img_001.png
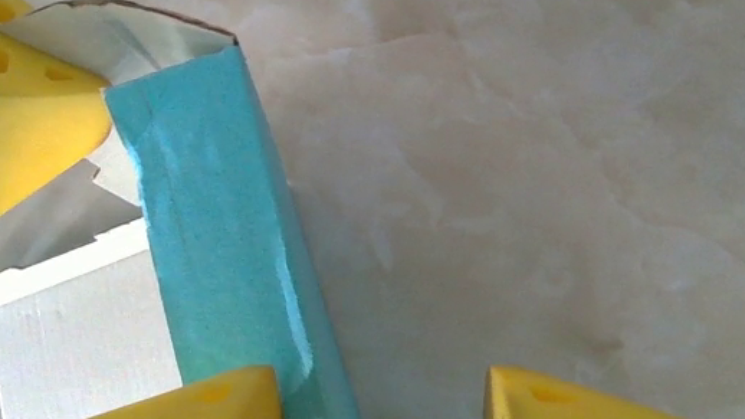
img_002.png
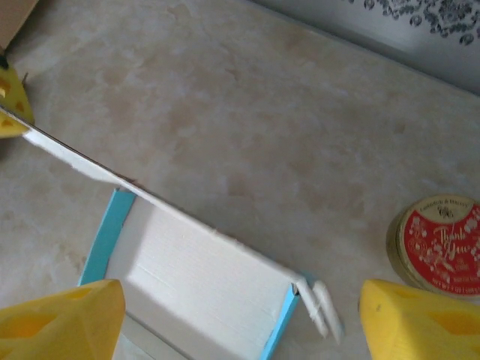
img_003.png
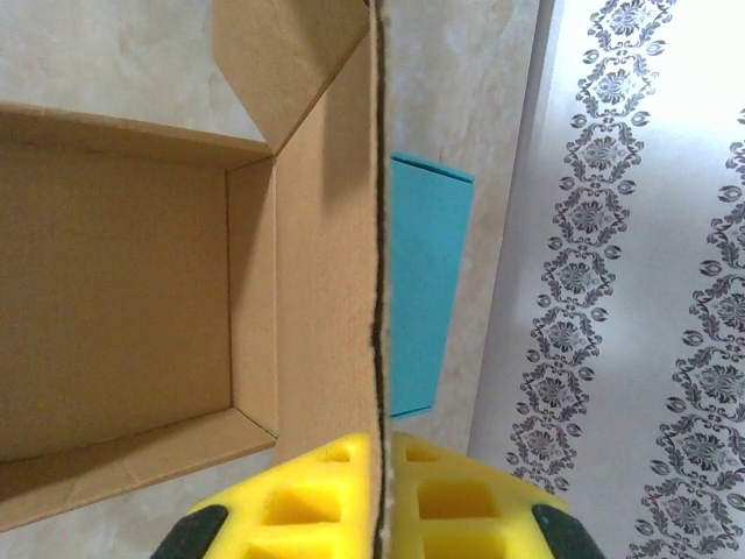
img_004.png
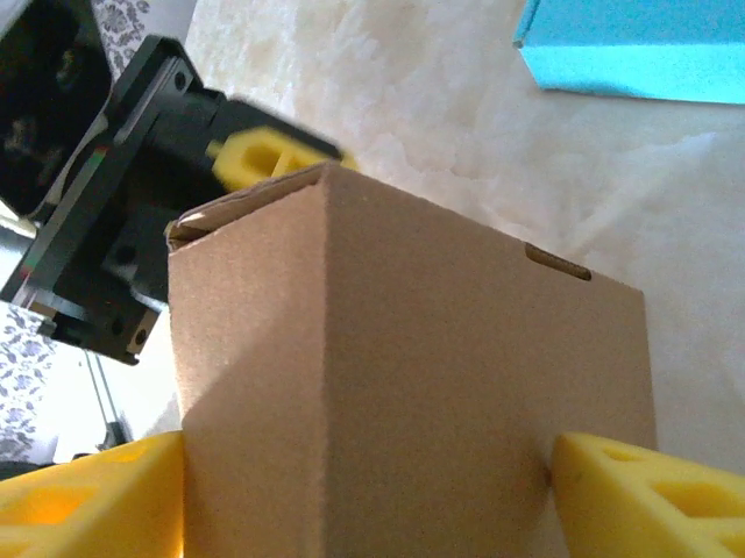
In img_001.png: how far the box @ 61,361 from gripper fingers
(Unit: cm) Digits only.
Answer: 21.3
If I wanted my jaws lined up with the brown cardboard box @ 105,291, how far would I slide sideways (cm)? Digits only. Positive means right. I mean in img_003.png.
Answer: -12.8
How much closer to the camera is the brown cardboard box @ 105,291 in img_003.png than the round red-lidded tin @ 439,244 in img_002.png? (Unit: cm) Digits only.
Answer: 5.5
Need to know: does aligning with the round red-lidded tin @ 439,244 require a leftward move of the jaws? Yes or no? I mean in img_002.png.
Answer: no
